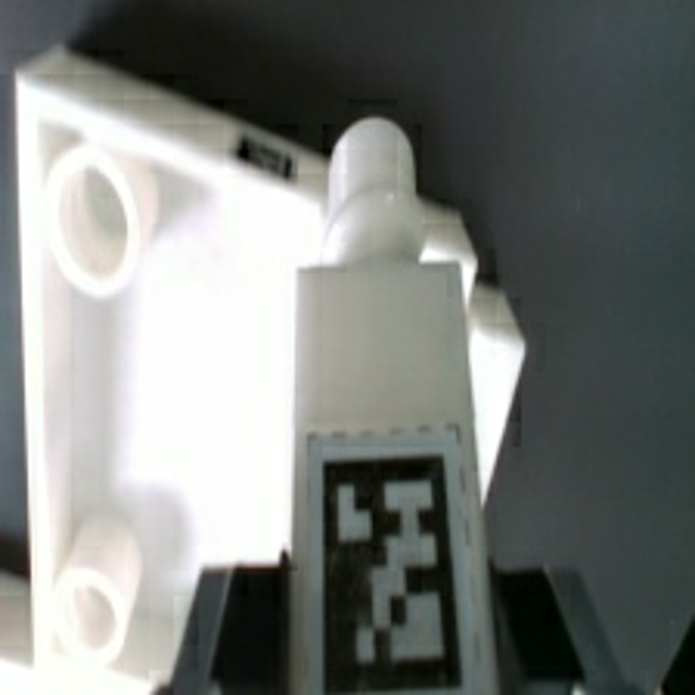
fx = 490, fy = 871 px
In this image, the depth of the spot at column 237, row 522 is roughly 247 mm.
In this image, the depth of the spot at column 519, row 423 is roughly 239 mm.
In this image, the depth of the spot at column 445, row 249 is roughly 190 mm.
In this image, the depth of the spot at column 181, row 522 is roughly 245 mm.
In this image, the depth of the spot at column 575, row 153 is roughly 205 mm.
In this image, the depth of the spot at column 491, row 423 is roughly 205 mm.
